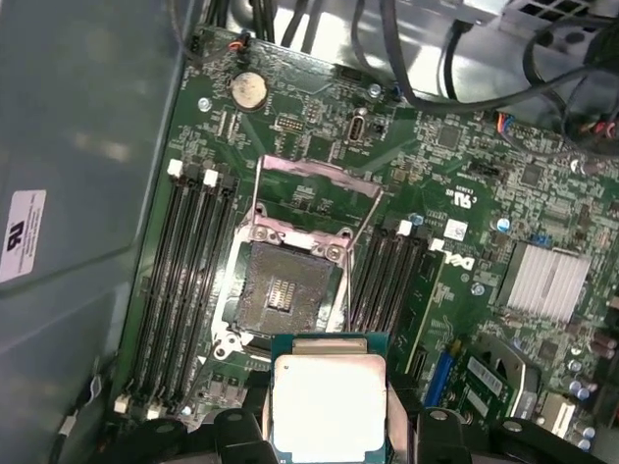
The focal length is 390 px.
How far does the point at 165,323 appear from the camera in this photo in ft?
0.799

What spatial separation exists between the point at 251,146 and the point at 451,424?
183 millimetres

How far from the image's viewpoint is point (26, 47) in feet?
0.340

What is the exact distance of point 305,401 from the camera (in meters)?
0.141

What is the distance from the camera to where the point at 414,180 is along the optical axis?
0.241 metres

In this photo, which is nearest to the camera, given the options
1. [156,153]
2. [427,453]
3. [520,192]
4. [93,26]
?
[427,453]

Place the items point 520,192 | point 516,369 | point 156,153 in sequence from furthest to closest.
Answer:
point 520,192 → point 156,153 → point 516,369

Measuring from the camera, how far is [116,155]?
17.8 cm

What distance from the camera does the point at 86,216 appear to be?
0.546 ft

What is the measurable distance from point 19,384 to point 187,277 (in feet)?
0.336

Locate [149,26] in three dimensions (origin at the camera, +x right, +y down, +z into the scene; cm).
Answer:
(-7.2, -9.3, 17.5)

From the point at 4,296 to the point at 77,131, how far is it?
63mm

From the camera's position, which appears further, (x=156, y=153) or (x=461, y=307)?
(x=461, y=307)

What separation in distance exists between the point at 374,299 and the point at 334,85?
13.4cm

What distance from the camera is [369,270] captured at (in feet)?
0.799

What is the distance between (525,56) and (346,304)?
0.183 meters

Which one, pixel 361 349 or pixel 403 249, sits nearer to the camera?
pixel 361 349

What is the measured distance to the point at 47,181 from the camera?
0.132m

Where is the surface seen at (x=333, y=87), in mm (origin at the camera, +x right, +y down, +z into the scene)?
(14, -86, 233)

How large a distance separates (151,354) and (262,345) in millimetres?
71

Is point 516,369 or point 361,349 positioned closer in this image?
point 361,349

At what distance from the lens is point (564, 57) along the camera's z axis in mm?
251

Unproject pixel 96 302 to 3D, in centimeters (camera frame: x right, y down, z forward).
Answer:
(-11.2, 3.7, 20.2)
